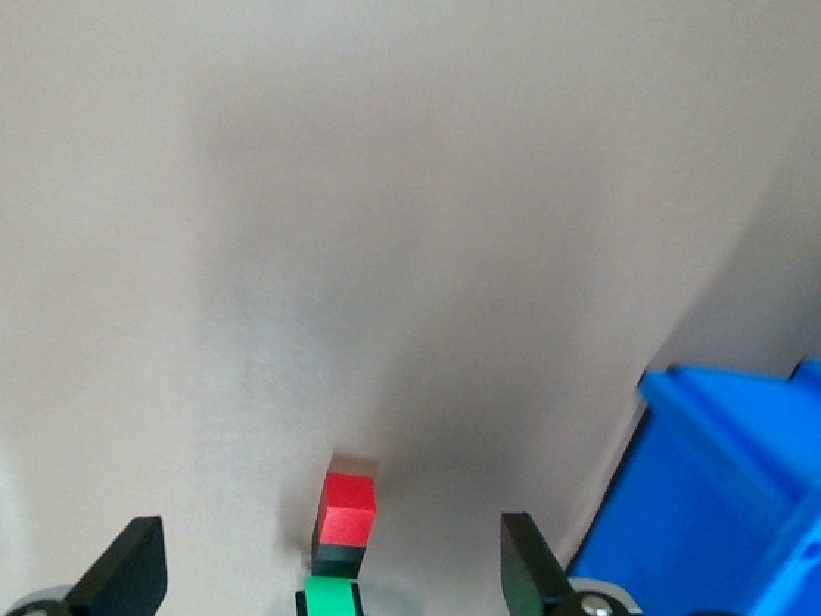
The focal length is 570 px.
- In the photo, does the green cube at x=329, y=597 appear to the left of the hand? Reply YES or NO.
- YES.
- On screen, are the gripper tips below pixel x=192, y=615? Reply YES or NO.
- NO.
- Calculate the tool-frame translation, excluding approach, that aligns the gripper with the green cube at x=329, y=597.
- 1.8 cm left and 18.5 cm down.
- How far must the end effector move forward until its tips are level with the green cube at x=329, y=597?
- ~25.0 cm.
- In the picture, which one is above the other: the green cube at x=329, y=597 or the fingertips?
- The fingertips.
